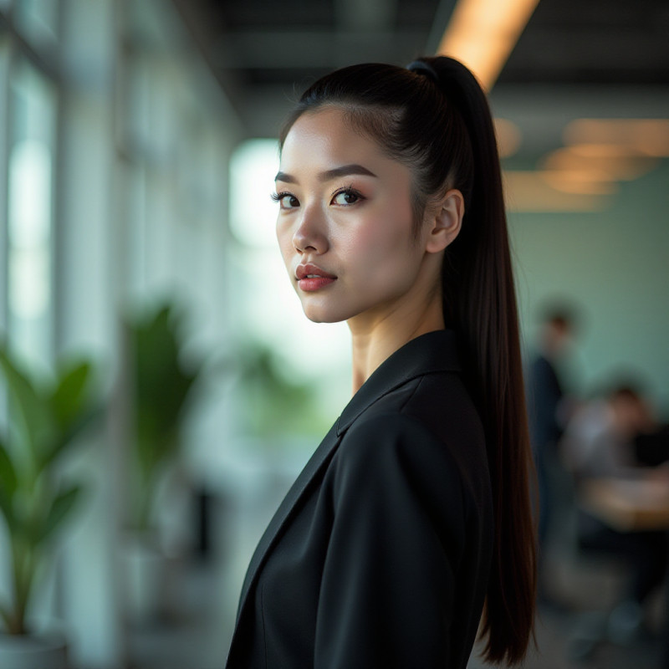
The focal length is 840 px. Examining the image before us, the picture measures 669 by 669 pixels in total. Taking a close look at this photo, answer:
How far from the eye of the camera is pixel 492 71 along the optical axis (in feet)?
18.5

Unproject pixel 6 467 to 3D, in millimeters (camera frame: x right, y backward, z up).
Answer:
(-1141, -2924, -464)

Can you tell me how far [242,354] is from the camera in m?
9.67

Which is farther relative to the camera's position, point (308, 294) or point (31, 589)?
point (31, 589)

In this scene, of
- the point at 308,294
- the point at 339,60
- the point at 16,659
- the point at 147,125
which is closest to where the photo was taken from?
the point at 308,294

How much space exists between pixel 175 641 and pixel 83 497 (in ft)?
3.72

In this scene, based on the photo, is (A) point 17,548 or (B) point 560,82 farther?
(B) point 560,82

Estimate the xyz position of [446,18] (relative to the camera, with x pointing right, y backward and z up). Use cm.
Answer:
(63, -474, 178)

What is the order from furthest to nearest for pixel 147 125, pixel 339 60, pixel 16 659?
pixel 339 60 → pixel 147 125 → pixel 16 659

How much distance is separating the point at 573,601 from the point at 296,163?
4851 mm

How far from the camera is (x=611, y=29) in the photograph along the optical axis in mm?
7867

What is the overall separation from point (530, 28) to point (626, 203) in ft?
12.2

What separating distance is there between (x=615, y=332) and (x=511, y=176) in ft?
7.86

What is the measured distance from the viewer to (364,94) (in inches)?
40.8

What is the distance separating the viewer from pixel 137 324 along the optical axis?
466cm

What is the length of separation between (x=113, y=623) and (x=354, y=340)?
131 inches

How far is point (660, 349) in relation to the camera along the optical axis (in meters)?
10.5

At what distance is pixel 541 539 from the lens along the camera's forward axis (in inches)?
193

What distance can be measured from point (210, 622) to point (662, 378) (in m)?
7.48

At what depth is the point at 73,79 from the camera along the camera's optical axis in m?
4.13

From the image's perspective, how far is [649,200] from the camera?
35.1ft

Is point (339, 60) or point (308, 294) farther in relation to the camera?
point (339, 60)

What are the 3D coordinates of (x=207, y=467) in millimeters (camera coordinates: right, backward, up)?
(-1308, -8688, -1369)
